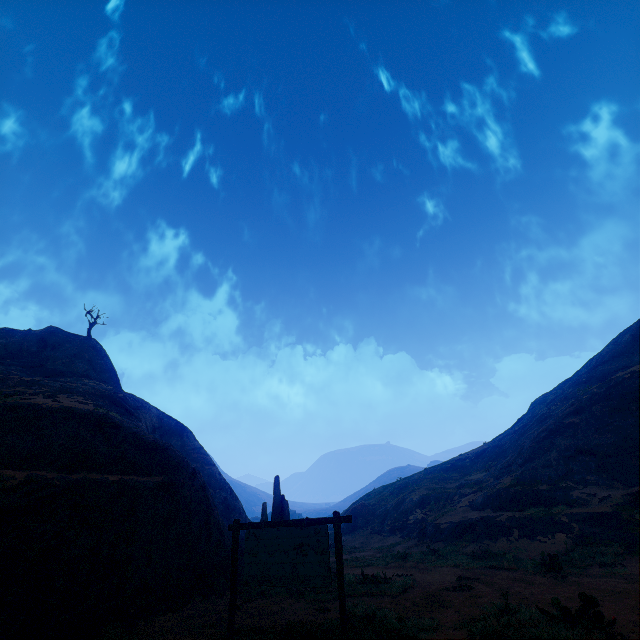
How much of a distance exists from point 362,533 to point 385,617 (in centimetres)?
2787

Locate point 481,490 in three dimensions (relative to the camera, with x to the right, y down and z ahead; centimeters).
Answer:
(1300, 1373, 2577)

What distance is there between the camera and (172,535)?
36.8ft

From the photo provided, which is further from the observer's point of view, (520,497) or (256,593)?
(520,497)

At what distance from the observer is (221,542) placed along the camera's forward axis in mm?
13125

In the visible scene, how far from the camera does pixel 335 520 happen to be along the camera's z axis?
23.8ft

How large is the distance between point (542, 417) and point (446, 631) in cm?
3467

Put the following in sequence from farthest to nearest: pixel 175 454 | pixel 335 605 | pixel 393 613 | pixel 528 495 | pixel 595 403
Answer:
pixel 595 403 > pixel 528 495 > pixel 175 454 > pixel 335 605 > pixel 393 613

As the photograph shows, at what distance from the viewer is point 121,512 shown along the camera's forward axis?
32.4 ft

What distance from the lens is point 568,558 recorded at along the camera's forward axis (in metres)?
12.7

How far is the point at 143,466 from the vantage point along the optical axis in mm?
13484

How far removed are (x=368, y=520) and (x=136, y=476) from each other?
98.0 ft

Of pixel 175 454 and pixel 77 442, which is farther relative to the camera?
pixel 175 454

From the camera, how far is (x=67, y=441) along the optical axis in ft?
40.1

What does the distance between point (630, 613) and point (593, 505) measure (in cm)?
1235

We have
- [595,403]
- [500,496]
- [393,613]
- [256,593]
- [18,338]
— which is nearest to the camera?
[393,613]

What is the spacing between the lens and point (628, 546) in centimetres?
1258

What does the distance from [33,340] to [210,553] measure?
104 ft

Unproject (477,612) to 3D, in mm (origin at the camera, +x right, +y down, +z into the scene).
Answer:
(3861, 7170, 7844)

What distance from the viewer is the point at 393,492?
136 ft

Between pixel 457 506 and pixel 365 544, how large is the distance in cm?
855

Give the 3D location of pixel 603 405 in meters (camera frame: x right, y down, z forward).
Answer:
(20.36, 6.14, 22.98)
